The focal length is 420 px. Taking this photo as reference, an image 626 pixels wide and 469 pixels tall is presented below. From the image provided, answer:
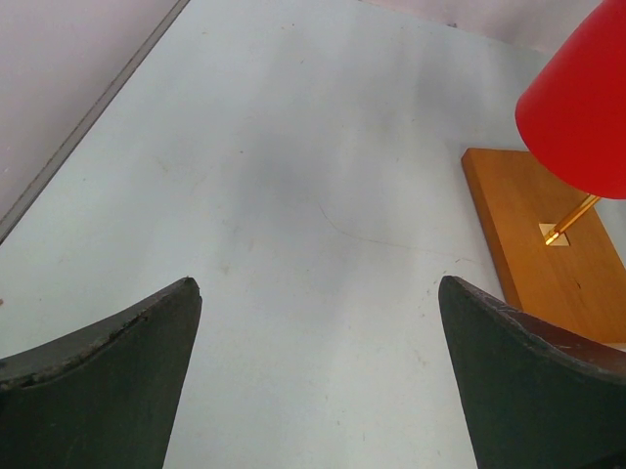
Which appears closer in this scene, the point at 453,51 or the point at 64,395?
the point at 64,395

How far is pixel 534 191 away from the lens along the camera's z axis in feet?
1.359

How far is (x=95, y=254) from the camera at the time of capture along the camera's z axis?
1.101 feet

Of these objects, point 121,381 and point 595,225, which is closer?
point 121,381

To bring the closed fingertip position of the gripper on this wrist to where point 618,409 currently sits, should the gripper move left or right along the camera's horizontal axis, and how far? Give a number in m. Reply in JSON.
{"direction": "right", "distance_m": 0.042}

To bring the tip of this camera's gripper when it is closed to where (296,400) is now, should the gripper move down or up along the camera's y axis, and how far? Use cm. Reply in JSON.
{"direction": "down", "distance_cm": 10.0}

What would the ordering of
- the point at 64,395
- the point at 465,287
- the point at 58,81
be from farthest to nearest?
1. the point at 58,81
2. the point at 465,287
3. the point at 64,395

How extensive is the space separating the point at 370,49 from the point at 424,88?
91 millimetres

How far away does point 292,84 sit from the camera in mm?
477

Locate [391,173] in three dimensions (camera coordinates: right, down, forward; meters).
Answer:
(0.080, -0.062, 0.427)

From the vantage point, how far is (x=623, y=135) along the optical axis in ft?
0.587

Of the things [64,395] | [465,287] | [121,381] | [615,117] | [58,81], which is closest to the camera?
[64,395]

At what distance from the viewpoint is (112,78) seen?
464 mm

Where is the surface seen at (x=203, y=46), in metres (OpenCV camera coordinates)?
(-0.126, -0.219, 0.489)

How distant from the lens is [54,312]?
30.7cm

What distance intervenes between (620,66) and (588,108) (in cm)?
2.0

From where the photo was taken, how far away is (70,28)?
0.397m

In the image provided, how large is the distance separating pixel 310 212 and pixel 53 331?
22.1cm

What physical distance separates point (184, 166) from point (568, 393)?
37.4 centimetres

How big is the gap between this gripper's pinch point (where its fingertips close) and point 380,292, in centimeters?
21.4

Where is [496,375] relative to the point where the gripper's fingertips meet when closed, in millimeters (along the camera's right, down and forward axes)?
(43, 16, -50)

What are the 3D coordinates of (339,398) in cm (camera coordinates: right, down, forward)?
(2.0, 11.9, 30.3)

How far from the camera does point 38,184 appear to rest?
0.372 m

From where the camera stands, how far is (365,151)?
0.437 metres

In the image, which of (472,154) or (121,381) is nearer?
(121,381)

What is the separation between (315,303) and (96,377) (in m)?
0.262
